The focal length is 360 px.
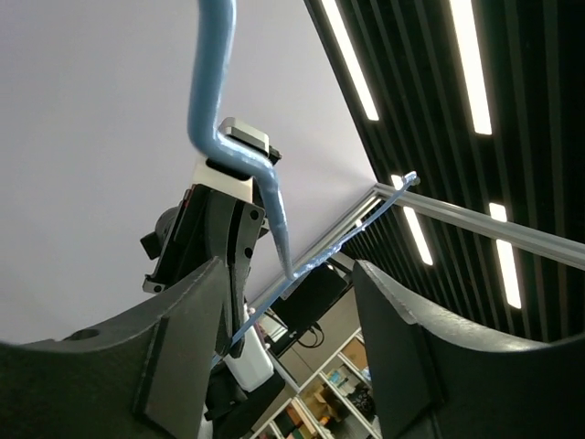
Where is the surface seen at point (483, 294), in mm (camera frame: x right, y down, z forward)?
(1737, 661, 3246)

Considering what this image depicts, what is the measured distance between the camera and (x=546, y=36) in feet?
4.728

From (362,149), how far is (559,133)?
4.558ft

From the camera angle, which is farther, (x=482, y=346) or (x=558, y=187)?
(x=558, y=187)

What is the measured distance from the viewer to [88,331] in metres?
0.076

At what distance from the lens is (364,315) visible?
4.98 inches

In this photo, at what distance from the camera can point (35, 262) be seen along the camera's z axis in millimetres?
564

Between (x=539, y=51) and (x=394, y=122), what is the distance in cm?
100.4

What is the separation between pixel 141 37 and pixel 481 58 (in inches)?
66.64

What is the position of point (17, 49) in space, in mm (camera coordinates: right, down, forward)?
(-359, -225, 459)

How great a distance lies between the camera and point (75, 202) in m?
0.564

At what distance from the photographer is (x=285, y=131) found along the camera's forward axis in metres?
0.744

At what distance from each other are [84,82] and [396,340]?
0.584 meters

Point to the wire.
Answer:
(208, 73)

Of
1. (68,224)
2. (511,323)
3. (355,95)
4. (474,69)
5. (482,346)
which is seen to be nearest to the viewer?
(482,346)

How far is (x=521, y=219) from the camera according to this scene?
2.288 m

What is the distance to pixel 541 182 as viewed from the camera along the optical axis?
6.541ft

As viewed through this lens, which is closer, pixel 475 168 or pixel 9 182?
pixel 9 182
